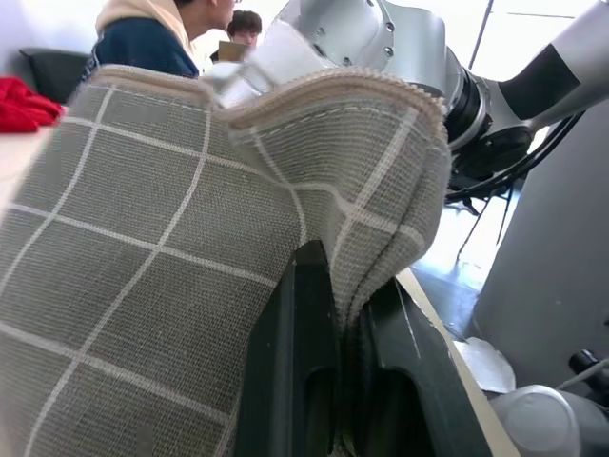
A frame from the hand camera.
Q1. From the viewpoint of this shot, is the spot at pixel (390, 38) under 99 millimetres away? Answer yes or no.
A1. No.

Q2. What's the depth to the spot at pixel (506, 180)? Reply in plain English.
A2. 307 millimetres.

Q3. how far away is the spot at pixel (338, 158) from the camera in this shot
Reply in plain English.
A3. Around 77 millimetres.

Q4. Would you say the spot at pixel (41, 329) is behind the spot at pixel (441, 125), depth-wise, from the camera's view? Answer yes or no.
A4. Yes.

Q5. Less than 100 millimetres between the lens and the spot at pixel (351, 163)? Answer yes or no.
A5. Yes.

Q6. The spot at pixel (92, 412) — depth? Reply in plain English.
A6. I'd estimate 81 millimetres.

